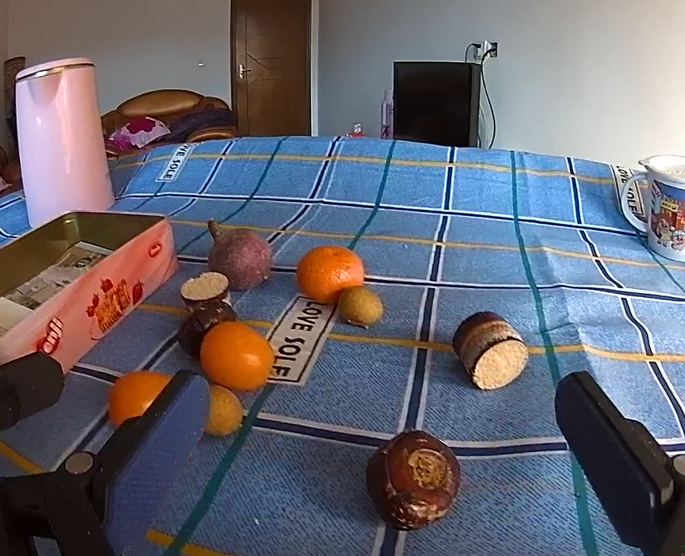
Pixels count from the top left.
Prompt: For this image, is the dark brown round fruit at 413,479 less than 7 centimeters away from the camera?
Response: No

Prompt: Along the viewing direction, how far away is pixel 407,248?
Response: 37.7 centimeters

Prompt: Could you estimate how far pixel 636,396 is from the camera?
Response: 18.6 centimeters

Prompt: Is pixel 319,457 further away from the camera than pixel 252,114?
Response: No

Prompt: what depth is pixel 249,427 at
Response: 19.4 centimeters

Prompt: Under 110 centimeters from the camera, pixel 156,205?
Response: Yes

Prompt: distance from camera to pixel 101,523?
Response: 5.7 centimeters

